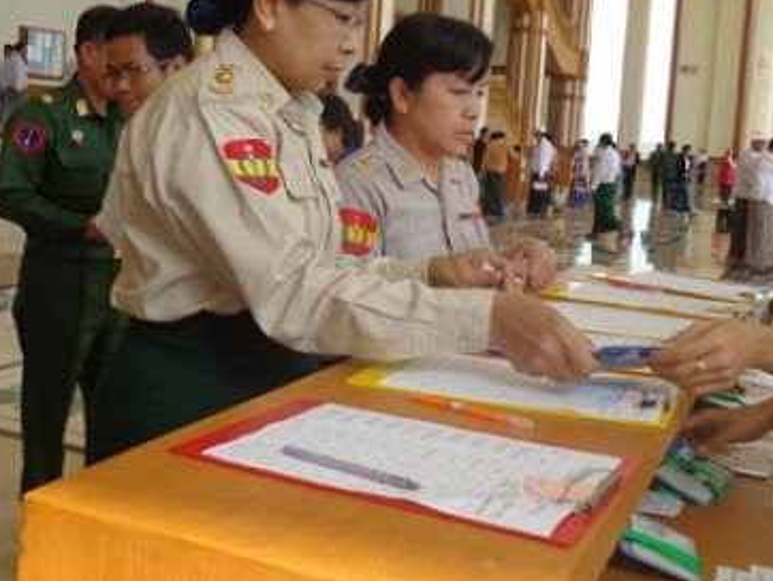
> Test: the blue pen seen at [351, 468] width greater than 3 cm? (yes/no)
No.
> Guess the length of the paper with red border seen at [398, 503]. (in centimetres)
33.8 cm.
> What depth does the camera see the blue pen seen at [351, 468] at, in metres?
1.181 m.
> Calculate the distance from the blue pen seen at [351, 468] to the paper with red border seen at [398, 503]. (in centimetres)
7.8 cm.
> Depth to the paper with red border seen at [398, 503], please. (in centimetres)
111.5 cm.
